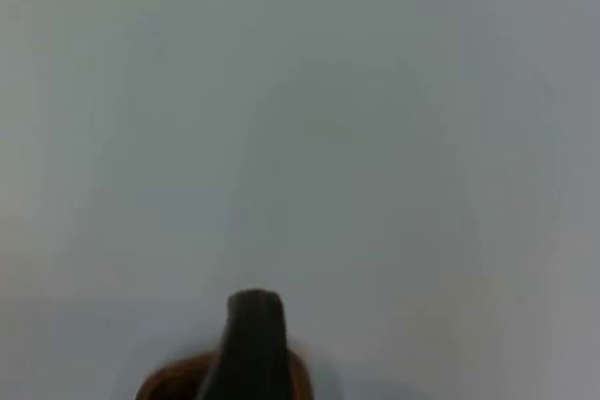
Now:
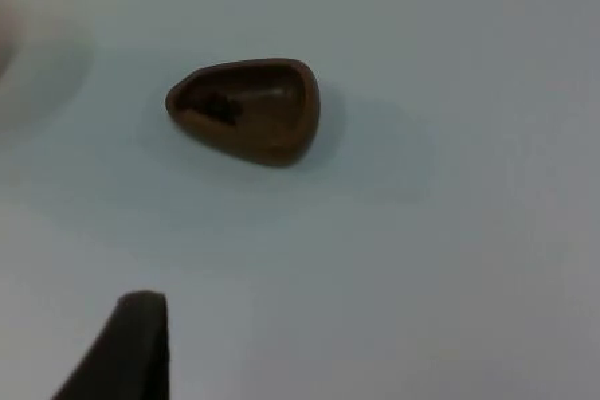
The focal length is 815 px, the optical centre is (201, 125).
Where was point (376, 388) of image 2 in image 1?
out of view
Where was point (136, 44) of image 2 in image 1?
[96, 298]
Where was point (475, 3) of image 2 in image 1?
[484, 227]
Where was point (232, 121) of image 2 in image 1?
out of view
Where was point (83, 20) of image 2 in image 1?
[34, 261]
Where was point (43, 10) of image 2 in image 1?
out of view
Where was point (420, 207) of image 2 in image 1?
out of view
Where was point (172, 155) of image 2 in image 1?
out of view
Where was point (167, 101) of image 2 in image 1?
out of view
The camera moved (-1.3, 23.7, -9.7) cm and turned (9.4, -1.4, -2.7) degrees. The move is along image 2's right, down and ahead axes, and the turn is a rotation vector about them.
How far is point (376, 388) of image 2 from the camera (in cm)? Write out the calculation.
Match in image 1: out of view, so can't triangulate
Depth by eye: about 39.9 cm
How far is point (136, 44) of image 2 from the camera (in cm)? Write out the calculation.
Match in image 1: (96, 298)
Lens distortion: small
Corrected for the turn = (96, 298) rotated by (-9.4, 1.4, 2.7) degrees = (100, 438)
Parallax in y = 438 - 44 = 394 px
Pixels from centre = 438 - 125 = 313 px
Depth = (focal length * move down - pixels from centre * move ahead) / parallax = (815 * 23.7 - 313 * (-9.7)) / 394 = (19315.5 - (-3036.1)) / 394 = 22351.6 / 394 = 56.7 cm
